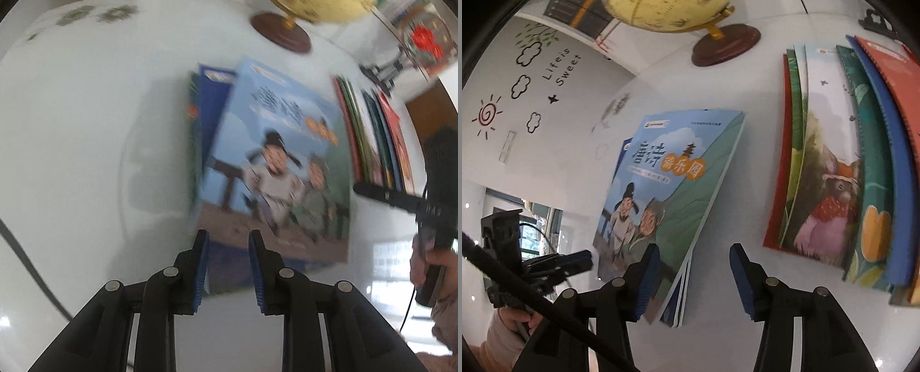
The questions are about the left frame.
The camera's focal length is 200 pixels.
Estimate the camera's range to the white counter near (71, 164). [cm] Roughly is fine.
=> The range from the camera to the white counter near (71, 164) is 14 centimetres.
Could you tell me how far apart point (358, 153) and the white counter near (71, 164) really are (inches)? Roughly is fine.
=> Measured point to point, point (358, 153) and the white counter near (71, 164) are 14 inches apart.
